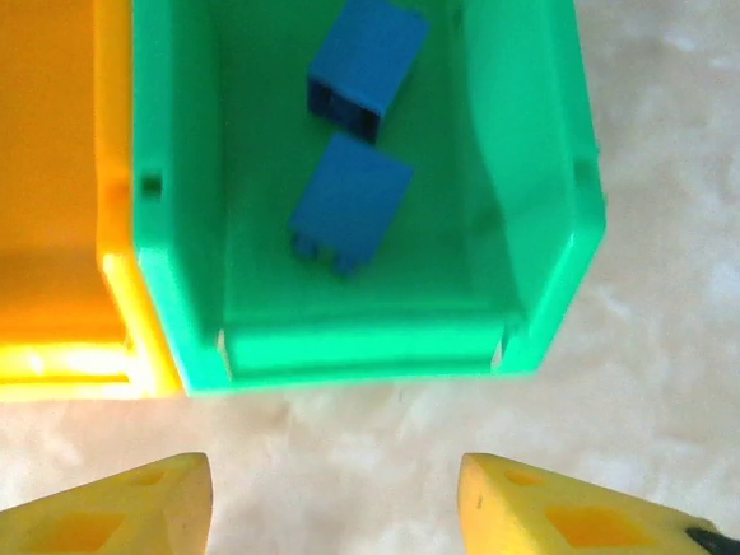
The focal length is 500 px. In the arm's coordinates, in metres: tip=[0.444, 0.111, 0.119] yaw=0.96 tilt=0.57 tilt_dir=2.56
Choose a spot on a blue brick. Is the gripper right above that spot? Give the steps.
Blue brick: at (359, 68)
Spot straight below the gripper: (338, 410)
Offset right in the image ≈ 0.008 m
Offset up in the image ≈ 0.123 m
Image right, in the arm's axes = (cos(yaw), sin(yaw)) = (cos(0.96), sin(0.96)) = (0.574, 0.819)
Image up, in the arm's axes = (-sin(yaw), cos(yaw)) = (-0.819, 0.574)
Move = offset right * image right + offset up * image up = 0.008 * (0.574, 0.819) + 0.123 * (-0.819, 0.574) = (-0.096, 0.077) m
Goal = tip + move = (0.444, 0.111) + (-0.096, 0.077) = (0.348, 0.188) m
Distance to move = sqrt((-0.096)^2 + 0.077^2) = 0.123 m
Lined up (within 0.02 m)? 0.123 >= 0.02, so no
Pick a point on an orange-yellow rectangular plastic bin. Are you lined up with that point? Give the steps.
Orange-yellow rectangular plastic bin: at (40, 312)
Spot straight below the gripper: (338, 410)
Offset right in the image ≈ -0.119 m
Offset up in the image ≈ 0.039 m
Image right, in the arm's axes = (cos(yaw), sin(yaw)) = (cos(0.96), sin(0.96)) = (0.574, 0.819)
Image up, in the arm's axes = (-sin(yaw), cos(yaw)) = (-0.819, 0.574)
Move = offset right * image right + offset up * image up = -0.119 * (0.574, 0.819) + 0.039 * (-0.819, 0.574) = (-0.100, -0.075) m
Goal = tip + move = (0.444, 0.111) + (-0.100, -0.075) = (0.344, 0.036) m
Distance to move = sqrt((-0.100)^2 + (-0.075)^2) = 0.125 m
Lined up (within 0.02 m)? 0.125 >= 0.02, so no
